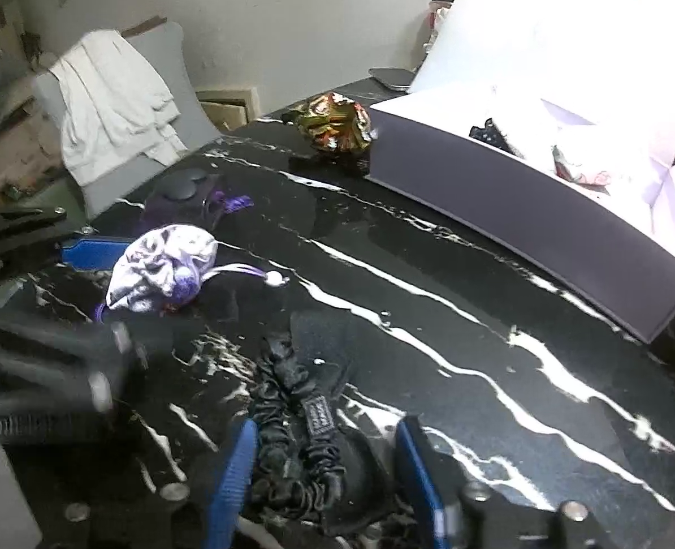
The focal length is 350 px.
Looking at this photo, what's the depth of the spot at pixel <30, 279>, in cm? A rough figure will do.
21 centimeters.

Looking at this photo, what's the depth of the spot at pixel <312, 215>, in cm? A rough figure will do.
22 centimeters.

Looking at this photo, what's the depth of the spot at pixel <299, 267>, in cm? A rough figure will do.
19 centimeters.

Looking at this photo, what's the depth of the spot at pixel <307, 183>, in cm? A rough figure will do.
26 centimeters.

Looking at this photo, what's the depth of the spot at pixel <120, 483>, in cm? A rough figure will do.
10 centimeters.

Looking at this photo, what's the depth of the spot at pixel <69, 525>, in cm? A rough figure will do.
4 centimeters.

